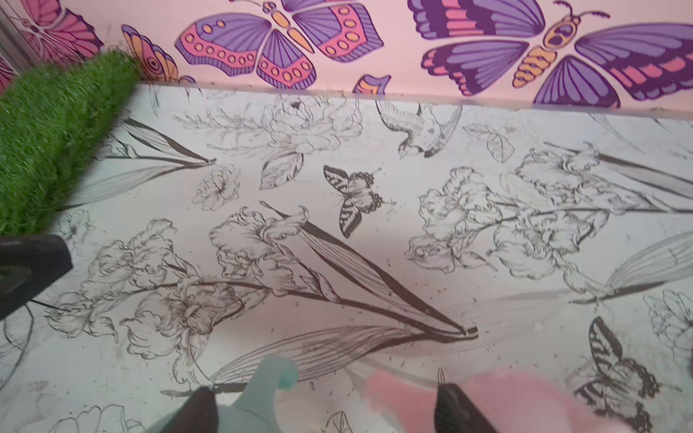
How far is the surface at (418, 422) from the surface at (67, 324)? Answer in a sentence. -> The estimated distance from the surface at (67, 324) to the surface at (418, 422) is 347 mm.
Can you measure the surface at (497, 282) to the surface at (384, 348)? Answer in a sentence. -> The distance separating the surface at (497, 282) and the surface at (384, 348) is roughly 121 mm.
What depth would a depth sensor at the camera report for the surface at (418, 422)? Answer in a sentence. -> The surface at (418, 422) has a depth from the camera of 167 mm.
